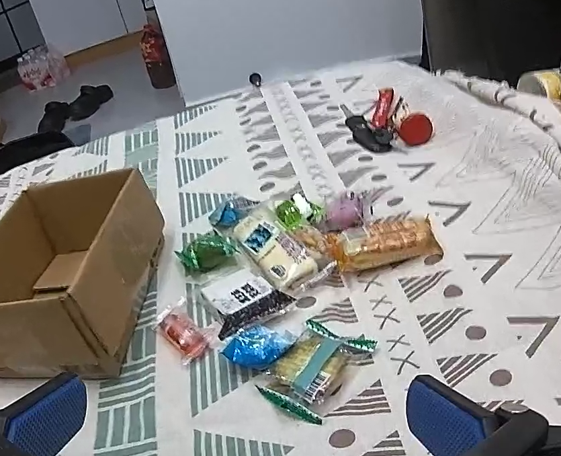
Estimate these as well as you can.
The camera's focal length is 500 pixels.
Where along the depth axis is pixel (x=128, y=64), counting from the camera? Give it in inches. 96.5
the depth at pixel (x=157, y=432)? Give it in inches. 14.0
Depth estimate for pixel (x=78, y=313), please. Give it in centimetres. 35.2
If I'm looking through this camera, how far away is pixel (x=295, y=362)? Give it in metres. 0.366
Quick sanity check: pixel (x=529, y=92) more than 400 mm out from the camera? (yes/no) yes
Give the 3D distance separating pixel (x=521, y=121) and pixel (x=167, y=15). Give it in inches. 53.1
